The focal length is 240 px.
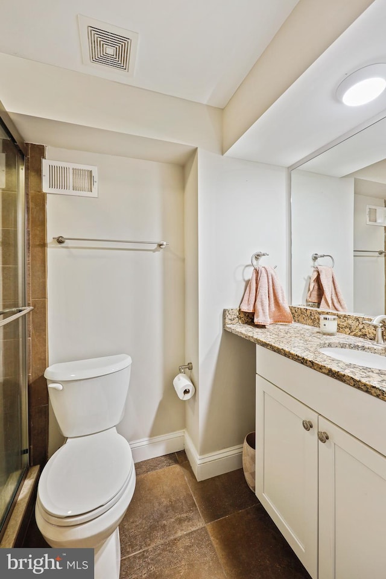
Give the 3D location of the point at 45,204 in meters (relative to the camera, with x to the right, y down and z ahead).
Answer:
(-0.87, -0.50, 1.40)

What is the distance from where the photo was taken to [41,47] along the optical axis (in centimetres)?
108

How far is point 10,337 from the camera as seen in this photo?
3.97 ft

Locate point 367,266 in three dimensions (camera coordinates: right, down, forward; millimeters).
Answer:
(904, -118, 1236)

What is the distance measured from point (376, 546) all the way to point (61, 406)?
52.7 inches

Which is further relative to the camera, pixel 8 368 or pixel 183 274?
pixel 183 274

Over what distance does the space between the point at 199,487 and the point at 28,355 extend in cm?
128

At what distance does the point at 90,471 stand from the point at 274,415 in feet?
2.74

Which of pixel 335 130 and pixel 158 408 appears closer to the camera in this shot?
pixel 335 130

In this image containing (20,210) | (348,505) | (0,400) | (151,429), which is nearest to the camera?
(348,505)

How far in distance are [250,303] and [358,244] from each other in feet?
2.15

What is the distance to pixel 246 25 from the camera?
1.01 meters

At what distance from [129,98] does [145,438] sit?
210 centimetres

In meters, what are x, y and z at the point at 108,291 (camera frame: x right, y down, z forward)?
(-0.55, 0.01, 1.54)

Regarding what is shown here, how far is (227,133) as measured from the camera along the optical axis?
1446mm

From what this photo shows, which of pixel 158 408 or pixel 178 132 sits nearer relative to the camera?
pixel 178 132

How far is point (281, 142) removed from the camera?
4.51 ft

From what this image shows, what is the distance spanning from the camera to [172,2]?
0.92 m

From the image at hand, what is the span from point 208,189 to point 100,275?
34.1 inches

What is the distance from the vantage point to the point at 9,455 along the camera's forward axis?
3.84ft

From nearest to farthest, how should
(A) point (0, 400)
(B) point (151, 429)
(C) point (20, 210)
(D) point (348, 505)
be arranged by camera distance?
(D) point (348, 505) < (A) point (0, 400) < (C) point (20, 210) < (B) point (151, 429)

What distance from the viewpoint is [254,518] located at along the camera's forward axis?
1.23m

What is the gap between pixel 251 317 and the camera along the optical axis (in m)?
1.55
